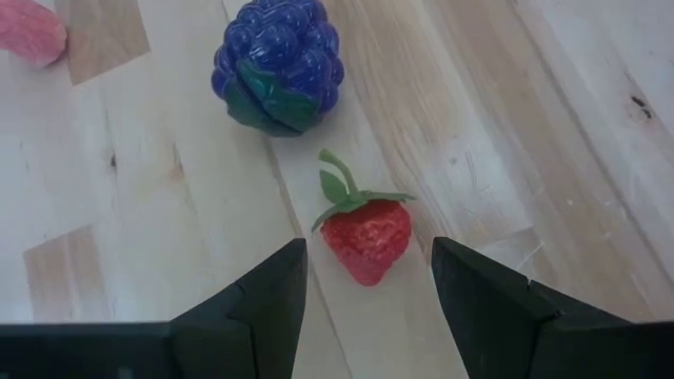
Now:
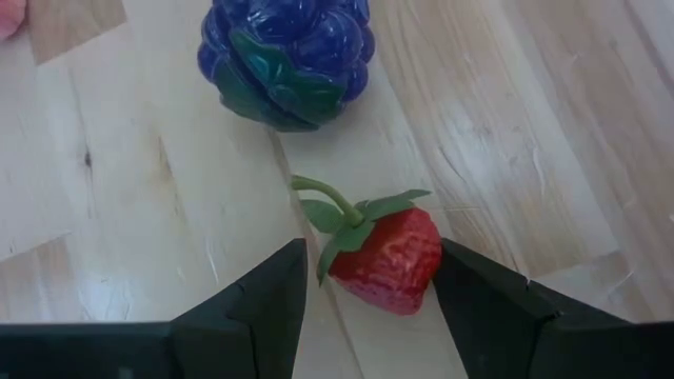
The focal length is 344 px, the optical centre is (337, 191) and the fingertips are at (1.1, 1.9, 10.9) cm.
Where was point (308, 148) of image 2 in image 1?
[293, 151]
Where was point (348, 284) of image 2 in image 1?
[332, 241]
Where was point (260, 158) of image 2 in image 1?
[255, 159]
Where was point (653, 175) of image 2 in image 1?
[556, 171]
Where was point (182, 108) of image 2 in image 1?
[193, 120]
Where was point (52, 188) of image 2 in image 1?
[82, 186]
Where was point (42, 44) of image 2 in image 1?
[78, 69]
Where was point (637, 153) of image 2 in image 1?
[545, 155]
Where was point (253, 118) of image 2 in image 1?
[253, 126]
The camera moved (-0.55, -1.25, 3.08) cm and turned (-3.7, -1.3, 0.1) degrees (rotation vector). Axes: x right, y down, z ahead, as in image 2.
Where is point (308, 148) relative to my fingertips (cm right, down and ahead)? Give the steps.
Same point in image 1: (293, 151)
Lens distortion: small, but the shift is too small to rely on once the turn is undone
Depth by eye: about 12.2 cm
Right of the camera = (x - centre x) * depth / focal length = (308 - 337) * 12.2 / 344 = -1.0 cm
Down from the camera = (y - centre y) * depth / focal length = (148 - 191) * 12.2 / 344 = -1.5 cm
Offset = (right, down, depth) - fingertips = (-1.0, -1.5, 12.2) - (1.1, 1.9, 10.9) = (-2.1, -3.4, 1.3) cm
Between the fingers? no
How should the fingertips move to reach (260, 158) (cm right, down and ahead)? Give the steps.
Same point in image 1: (255, 159)
Lens distortion: small
With the camera's turn undone = (255, 159) rotated by (3.7, 1.3, -0.1) degrees = (263, 137)
Shift in y = 137 - 158 = -21 px
Pixels from centre = 137 - 191 = -54 px
Depth = (focal length * move down - pixels from centre * move ahead) / shift = (344 * (-1.25) - (-54) * 3.08) / (-21) = (-430 - (-166.32)) / (-21) = -263.68 / (-21) = 12.6 cm
Right of the camera = (x - centre x) * depth / focal length = (260 - 337) * 12.6 / 344 = -2.8 cm
Down from the camera = (y - centre y) * depth / focal length = (158 - 191) * 12.6 / 344 = -1.2 cm
Offset = (right, down, depth) - fingertips = (-2.8, -1.2, 12.6) - (1.1, 1.9, 10.9) = (-3.9, -3.1, 1.7) cm
Between the fingers? no
